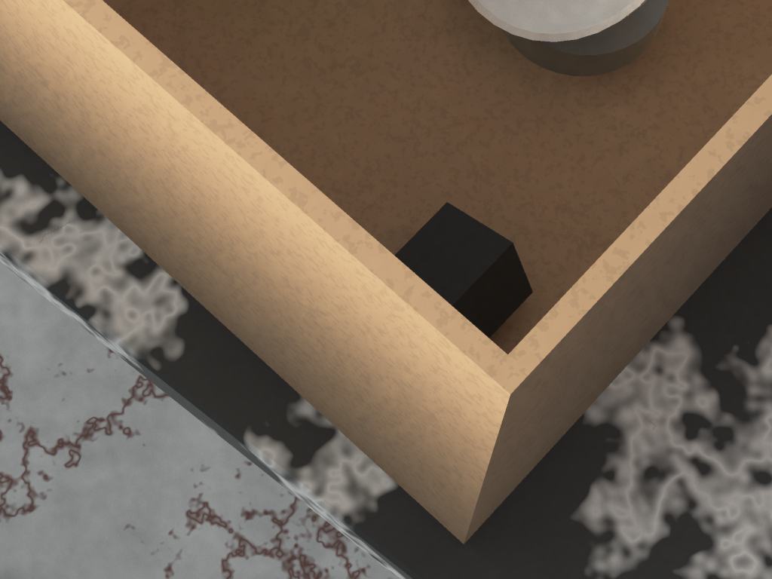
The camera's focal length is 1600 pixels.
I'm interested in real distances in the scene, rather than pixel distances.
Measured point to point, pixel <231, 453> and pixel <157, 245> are 0.725 m apart.
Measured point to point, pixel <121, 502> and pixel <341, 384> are 0.795 m apart.
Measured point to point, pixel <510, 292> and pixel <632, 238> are 0.199 m apart.
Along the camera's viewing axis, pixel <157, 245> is 0.602 m out.
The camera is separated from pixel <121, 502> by 1.297 m.
